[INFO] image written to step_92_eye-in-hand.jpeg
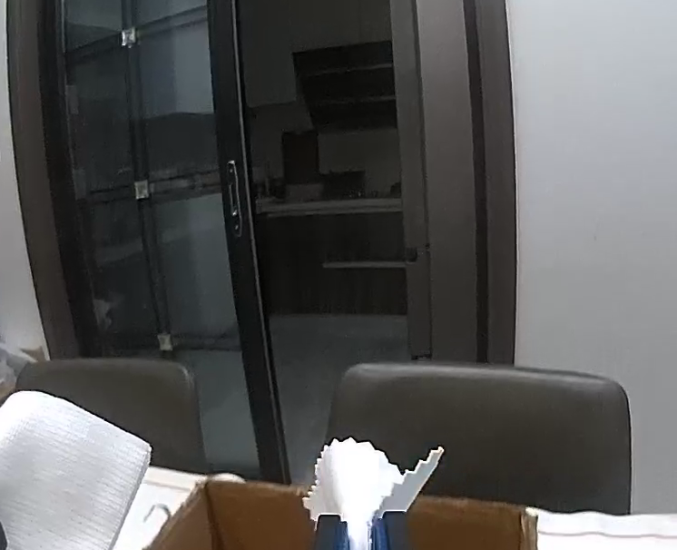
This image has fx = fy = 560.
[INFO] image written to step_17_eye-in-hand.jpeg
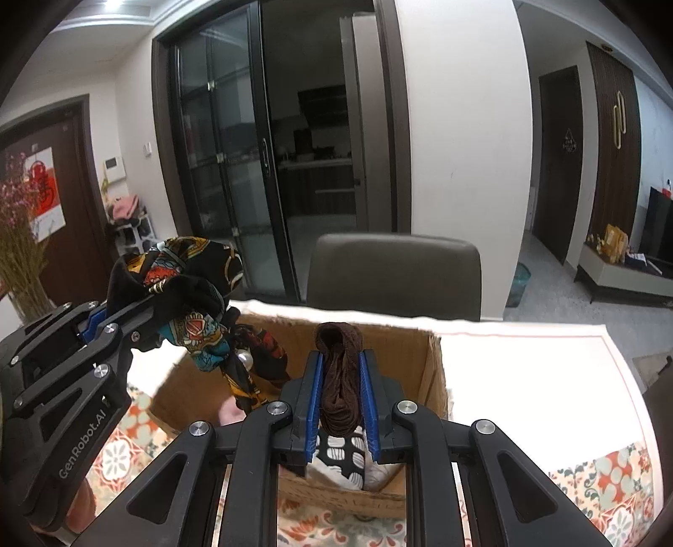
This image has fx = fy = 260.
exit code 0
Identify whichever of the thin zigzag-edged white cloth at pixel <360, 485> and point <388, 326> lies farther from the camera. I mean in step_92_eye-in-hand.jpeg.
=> point <388, 326>
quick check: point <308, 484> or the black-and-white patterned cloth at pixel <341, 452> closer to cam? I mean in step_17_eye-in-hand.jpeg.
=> point <308, 484>
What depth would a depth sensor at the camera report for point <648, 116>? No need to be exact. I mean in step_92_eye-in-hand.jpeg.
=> approx. 1.1 m
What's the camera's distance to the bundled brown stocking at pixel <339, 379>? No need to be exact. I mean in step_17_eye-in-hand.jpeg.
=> approx. 0.1 m
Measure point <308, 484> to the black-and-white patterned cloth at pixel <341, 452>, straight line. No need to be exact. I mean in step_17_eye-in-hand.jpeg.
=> approx. 0.1 m
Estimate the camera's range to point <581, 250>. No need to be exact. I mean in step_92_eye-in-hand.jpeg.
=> approx. 1.2 m
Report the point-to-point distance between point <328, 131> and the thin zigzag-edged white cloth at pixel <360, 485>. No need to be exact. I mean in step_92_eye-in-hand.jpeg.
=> approx. 3.6 m
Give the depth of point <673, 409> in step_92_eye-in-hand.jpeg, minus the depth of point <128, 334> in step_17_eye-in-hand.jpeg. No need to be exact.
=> 1.1 m
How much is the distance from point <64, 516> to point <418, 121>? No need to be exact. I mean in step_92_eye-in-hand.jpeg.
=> approx. 1.5 m
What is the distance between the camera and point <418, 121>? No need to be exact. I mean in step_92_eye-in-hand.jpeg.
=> approx. 1.5 m
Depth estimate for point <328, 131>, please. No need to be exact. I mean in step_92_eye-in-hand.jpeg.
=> approx. 3.6 m
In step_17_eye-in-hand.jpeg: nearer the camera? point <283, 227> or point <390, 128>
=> point <390, 128>
